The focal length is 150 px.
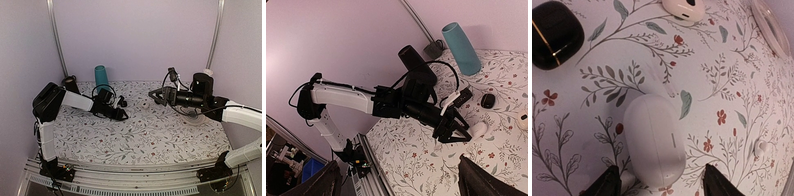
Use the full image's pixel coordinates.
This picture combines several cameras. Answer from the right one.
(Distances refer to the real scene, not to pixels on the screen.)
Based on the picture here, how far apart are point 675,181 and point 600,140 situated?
58 millimetres

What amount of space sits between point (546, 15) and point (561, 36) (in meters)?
0.022

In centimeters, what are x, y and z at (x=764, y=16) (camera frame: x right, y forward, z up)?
(27.7, 30.6, 22.2)

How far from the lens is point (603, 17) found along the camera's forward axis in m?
0.113

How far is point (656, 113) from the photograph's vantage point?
9.5cm

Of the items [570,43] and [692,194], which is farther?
[692,194]

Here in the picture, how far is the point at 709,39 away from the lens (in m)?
0.171

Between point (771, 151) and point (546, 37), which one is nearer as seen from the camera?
point (546, 37)

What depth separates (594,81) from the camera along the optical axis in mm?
102

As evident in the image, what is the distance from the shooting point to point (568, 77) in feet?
0.304

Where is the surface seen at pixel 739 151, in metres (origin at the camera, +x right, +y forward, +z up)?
(0.093, 0.159, -0.065)

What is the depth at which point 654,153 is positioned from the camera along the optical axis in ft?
0.286

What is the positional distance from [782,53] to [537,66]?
0.428 m

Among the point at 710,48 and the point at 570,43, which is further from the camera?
the point at 710,48

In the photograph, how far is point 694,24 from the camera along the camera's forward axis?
164 millimetres

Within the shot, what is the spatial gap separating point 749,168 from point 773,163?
3.74 inches

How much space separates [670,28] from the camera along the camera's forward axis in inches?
5.72
